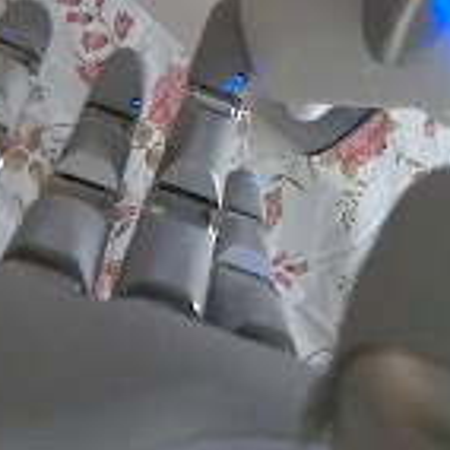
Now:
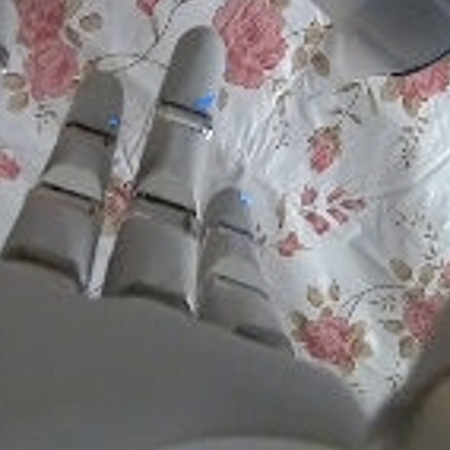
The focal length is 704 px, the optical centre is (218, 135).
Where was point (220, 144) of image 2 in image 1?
hidden
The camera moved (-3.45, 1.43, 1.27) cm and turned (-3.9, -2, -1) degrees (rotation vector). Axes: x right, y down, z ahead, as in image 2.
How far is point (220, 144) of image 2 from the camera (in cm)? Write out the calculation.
Same point in image 1: hidden, so can't triangulate
Depth by eye ≈ 72.0 cm
